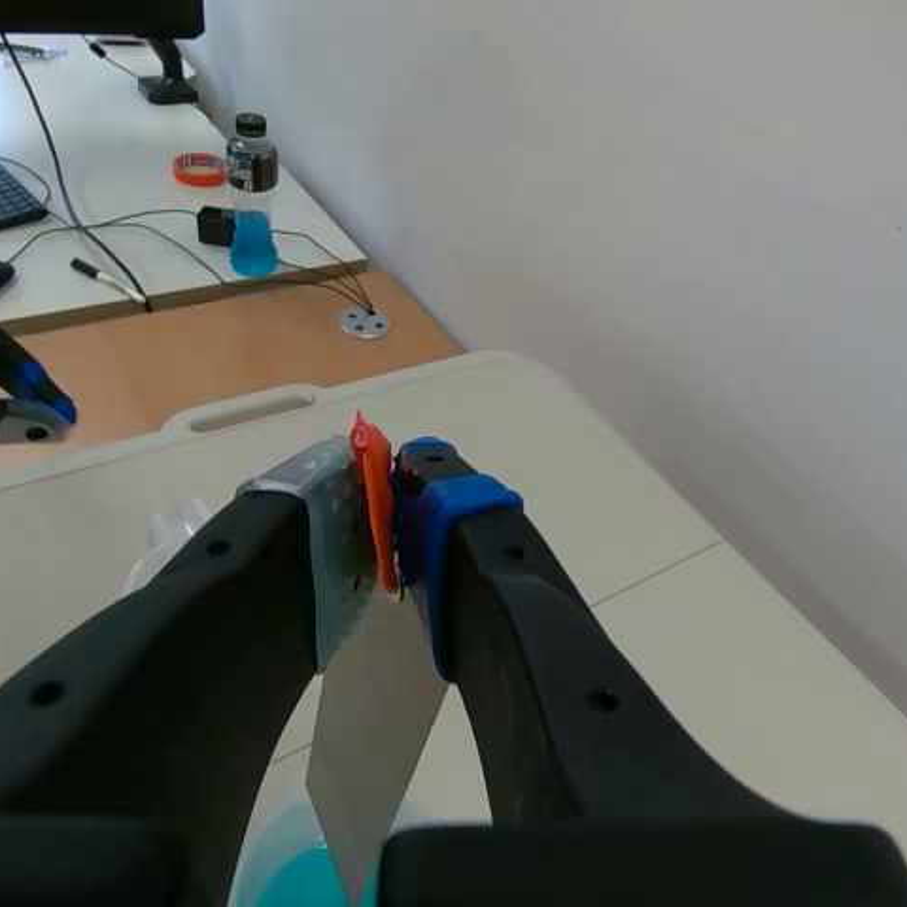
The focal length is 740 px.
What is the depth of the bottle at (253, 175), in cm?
103.2
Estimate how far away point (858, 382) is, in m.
0.59
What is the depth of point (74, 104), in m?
1.38
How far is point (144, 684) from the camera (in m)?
0.07
